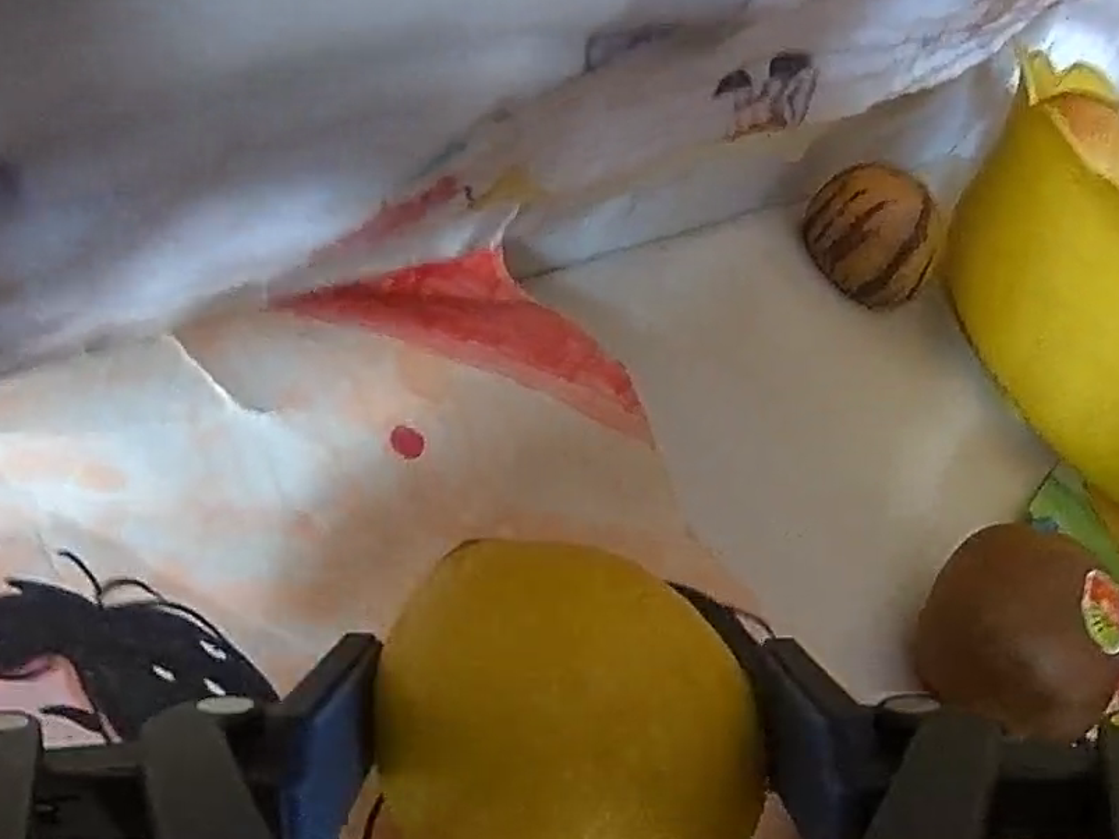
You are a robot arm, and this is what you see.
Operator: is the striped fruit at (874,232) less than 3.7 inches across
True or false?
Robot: True
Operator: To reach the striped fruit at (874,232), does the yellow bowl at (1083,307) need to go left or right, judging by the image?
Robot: Left
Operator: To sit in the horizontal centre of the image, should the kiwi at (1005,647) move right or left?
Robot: Left
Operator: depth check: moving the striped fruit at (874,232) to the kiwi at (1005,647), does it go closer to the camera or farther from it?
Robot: Closer
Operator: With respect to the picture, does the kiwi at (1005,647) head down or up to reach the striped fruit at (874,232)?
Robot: Up
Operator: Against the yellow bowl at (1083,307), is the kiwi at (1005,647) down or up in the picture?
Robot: Down
